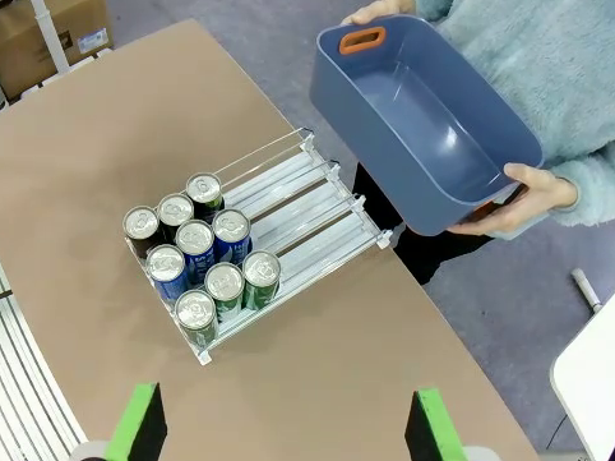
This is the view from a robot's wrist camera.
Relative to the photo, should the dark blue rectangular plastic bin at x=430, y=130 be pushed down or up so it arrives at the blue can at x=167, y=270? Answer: Down.
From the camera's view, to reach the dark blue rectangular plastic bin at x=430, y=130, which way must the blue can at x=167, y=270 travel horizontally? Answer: Right.
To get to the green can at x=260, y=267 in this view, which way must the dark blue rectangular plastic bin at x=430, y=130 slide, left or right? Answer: Left.
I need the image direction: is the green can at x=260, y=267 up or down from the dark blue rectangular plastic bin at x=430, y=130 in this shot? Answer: Down.
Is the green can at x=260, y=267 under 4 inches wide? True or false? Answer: True.
